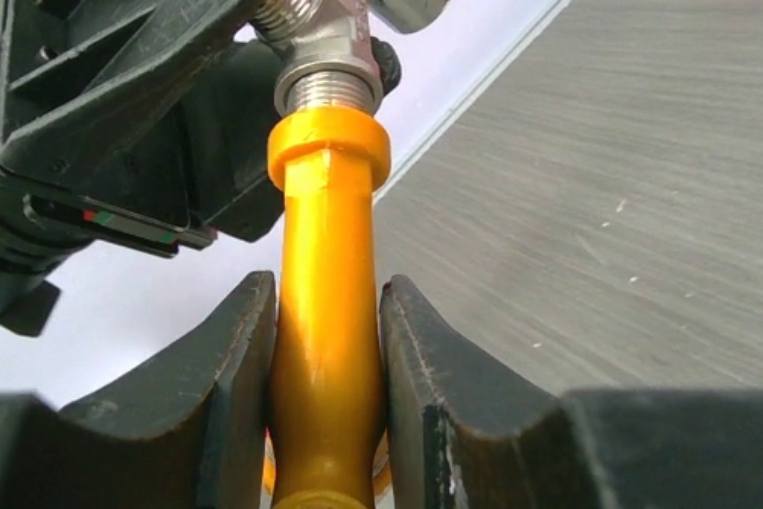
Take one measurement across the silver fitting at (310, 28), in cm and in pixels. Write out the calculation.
Physical size ≈ 2.6 cm
Opposite edges: (259, 35), (368, 22)
Size in pixels = √((368 − 259)² + (35 − 22)²) = 110 px
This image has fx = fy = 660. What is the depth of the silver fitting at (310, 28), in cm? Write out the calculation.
Depth = focal length × physical size ÷ size in pixels = 660 × 2.6 ÷ 110 = 15.6 cm
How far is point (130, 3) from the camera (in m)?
0.17
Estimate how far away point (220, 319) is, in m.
0.11
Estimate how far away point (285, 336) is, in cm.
11.9
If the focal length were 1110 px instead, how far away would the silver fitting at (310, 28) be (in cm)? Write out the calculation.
Depth = focal length × physical size ÷ size in pixels = 1110 × 2.6 ÷ 110 = 26.2 cm
